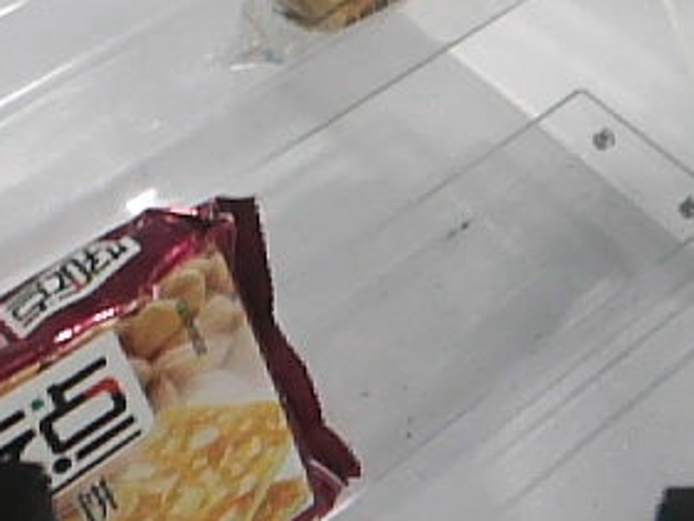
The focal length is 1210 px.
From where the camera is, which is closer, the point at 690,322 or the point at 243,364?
the point at 243,364

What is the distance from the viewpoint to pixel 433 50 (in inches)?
15.44

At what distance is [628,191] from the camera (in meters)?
0.480

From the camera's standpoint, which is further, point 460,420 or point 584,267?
point 584,267

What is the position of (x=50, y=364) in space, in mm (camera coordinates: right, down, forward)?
(-72, 25, 296)

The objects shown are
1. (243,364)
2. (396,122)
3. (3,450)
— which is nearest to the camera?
(3,450)

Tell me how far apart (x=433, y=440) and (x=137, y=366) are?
0.467 ft

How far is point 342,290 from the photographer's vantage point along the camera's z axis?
46.1cm

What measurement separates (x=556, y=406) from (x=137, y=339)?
0.581 ft

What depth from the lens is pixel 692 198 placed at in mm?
462

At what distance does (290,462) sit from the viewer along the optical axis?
1.194ft

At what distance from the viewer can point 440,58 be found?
1.746 feet

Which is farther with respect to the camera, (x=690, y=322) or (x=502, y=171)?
(x=502, y=171)

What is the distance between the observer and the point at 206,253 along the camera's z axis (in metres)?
0.316

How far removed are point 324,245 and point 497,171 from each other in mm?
79

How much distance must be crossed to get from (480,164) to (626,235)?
6.7 centimetres

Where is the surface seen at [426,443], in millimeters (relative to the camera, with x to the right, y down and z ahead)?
(28, 64, 420)

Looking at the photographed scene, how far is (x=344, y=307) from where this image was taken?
455mm

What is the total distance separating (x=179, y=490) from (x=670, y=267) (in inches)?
8.57

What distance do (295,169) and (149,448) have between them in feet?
0.646

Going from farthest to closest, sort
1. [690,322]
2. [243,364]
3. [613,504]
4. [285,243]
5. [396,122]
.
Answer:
[396,122]
[285,243]
[690,322]
[613,504]
[243,364]

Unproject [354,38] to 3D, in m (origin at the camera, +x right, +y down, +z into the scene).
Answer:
(0.002, -0.067, 0.368)

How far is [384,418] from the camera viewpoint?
42.7 cm
